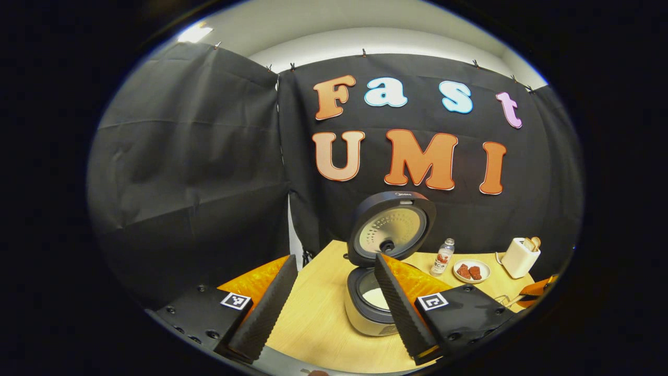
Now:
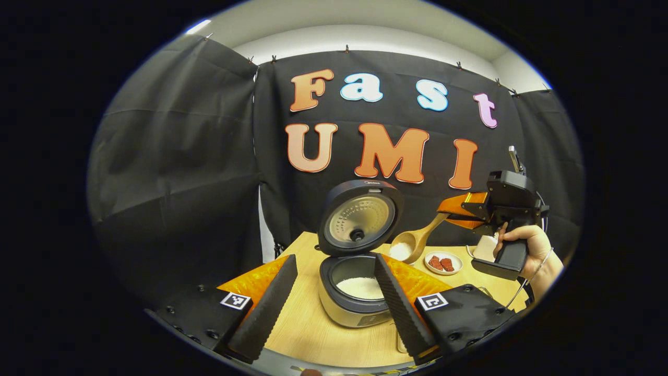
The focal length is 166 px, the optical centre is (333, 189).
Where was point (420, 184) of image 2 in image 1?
[451, 191]
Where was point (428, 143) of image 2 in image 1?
[457, 147]
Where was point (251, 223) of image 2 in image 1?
[280, 232]
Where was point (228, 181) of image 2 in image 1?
[257, 191]
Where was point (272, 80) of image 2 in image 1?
[294, 88]
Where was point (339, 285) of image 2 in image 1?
[365, 295]
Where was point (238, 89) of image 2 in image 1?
[261, 99]
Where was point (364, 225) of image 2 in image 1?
[395, 236]
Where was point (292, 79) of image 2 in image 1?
[314, 87]
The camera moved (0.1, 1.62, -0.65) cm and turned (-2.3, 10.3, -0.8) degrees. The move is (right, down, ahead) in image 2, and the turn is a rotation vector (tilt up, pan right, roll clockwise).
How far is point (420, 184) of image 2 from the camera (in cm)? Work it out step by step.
Match in image 1: (451, 191)
Lens distortion: too large to triangulate
Depth by eye ≈ 75.8 cm
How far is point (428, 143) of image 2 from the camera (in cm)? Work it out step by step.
Match in image 1: (457, 147)
Lens distortion: too large to triangulate
Depth by eye ≈ 71.4 cm
